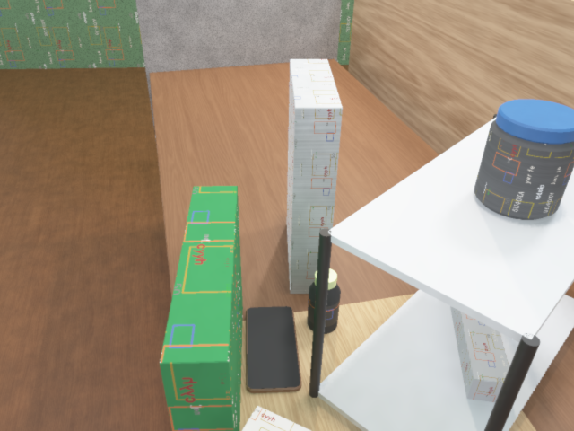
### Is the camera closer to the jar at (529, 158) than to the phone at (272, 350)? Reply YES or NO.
YES

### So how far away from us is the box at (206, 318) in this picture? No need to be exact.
approx. 452 mm

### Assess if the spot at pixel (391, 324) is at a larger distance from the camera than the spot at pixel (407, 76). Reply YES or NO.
NO

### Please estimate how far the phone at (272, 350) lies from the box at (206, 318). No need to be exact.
approx. 259 mm

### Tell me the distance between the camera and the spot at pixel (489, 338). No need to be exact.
approx. 664 mm

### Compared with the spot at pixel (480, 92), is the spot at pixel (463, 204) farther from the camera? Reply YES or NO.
NO

